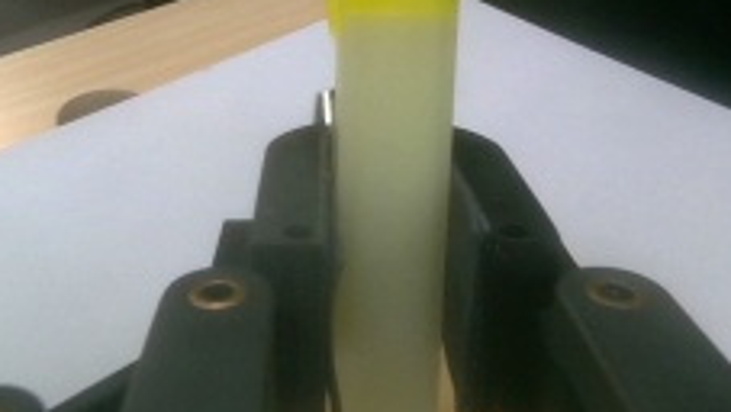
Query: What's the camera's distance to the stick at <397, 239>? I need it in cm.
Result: 9.0 cm
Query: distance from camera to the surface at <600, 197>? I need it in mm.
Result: 323 mm
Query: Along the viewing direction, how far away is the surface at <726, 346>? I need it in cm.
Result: 26.7 cm
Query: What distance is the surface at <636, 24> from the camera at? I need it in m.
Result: 0.616 m
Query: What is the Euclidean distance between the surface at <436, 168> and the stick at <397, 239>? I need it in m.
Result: 0.010 m
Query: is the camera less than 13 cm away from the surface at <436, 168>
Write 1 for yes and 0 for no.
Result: 1
